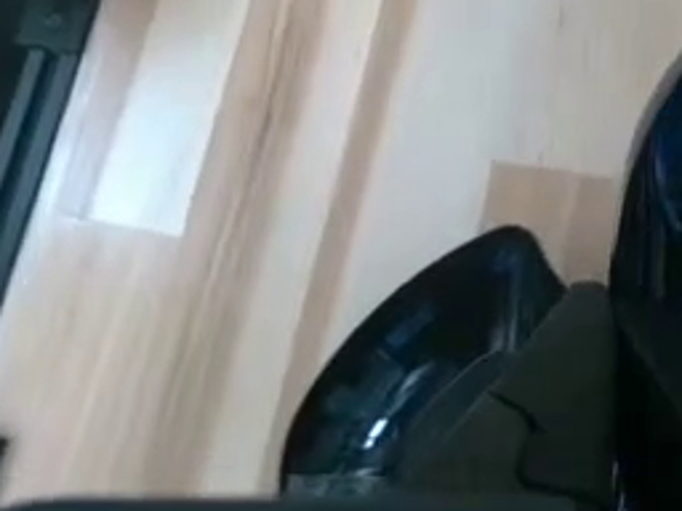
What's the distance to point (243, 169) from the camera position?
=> Point (243, 169) lies at roughly 0.253 meters from the camera.
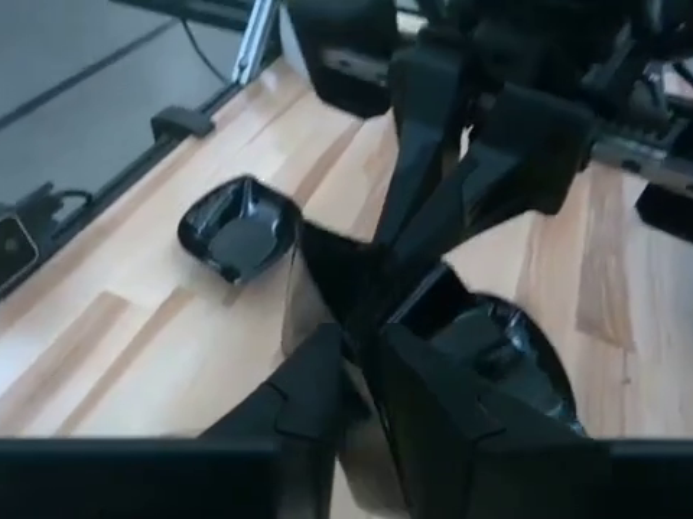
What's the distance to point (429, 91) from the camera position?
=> Point (429, 91) lies at roughly 0.160 meters from the camera.
